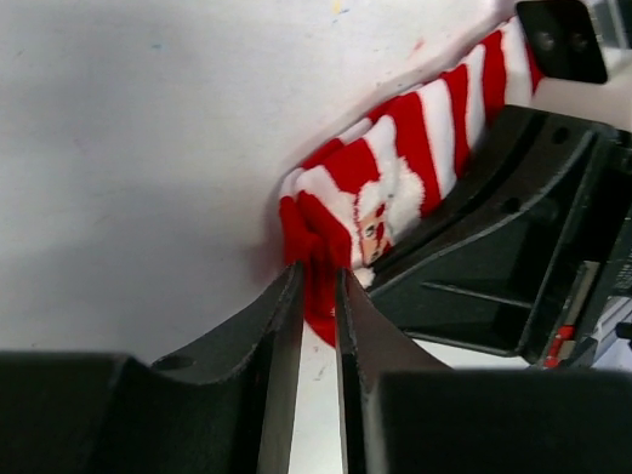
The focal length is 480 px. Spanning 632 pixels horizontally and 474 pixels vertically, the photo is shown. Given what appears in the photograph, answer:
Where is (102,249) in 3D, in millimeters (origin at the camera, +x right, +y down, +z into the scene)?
(-57, 3, 130)

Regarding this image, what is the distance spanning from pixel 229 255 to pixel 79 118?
6.2 cm

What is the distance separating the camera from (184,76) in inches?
5.09

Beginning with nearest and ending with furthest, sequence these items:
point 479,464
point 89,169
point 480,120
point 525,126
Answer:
point 479,464 → point 89,169 → point 525,126 → point 480,120

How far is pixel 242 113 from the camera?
0.144 meters

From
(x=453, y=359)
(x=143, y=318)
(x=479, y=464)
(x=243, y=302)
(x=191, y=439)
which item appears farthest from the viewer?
(x=453, y=359)

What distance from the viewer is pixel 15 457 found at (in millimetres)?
32

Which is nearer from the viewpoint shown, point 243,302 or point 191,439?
point 191,439

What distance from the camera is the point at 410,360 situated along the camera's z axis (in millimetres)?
78

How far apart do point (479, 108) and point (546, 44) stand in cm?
3.9

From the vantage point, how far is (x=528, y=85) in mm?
217

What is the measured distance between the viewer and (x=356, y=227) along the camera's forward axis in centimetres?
17.7

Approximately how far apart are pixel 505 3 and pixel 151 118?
18.1 cm

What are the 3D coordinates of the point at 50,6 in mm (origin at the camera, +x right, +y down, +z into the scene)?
(-59, -51, 105)

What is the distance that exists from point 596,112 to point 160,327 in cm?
18.7

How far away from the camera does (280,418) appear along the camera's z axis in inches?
3.91

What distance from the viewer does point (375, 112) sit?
7.11 inches

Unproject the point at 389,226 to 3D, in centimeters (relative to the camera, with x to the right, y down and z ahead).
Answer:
(3.1, -0.5, 19.6)

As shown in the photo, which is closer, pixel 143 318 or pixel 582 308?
pixel 143 318

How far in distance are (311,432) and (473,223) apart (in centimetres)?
11.9

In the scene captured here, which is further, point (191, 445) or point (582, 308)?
point (582, 308)

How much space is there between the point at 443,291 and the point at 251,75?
0.113m

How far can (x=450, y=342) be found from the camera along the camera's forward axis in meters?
0.198
